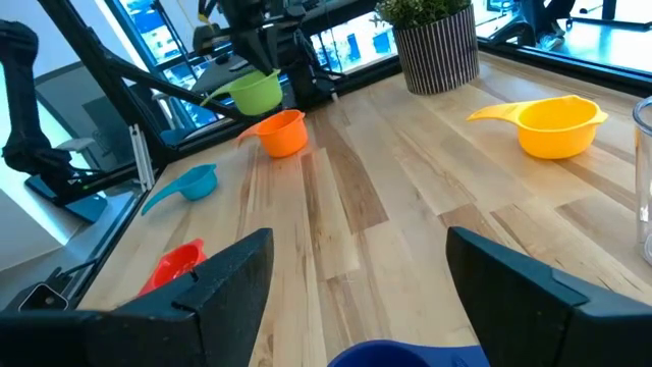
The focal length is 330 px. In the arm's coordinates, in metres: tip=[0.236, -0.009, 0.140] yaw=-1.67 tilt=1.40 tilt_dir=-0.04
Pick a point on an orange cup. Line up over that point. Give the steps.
Orange cup: pixel (281, 133)
Going straight down, the gripper lands: below the picture
Error right in the picture ≈ -0.129 m
Error up in the picture ≈ 0.416 m
Picture right, in the arm's axes = (cos(yaw), sin(yaw)) = (cos(-1.67), sin(-1.67)) = (-0.099, -0.995)
Picture up, in the arm's axes = (-sin(yaw), cos(yaw)) = (0.995, -0.099)
Move = error right × picture right + error up × picture up = -0.129 × (-0.099, -0.995) + 0.416 × (0.995, -0.099) = (0.427, 0.087) m
Target = tip + move = (0.236, -0.009) + (0.427, 0.087) = (0.663, 0.078) m
Length of the move = √(0.427² + 0.087²) = 0.436 m
Lined up before the move (within 0.02 m)? 0.436 ≥ 0.02, so no
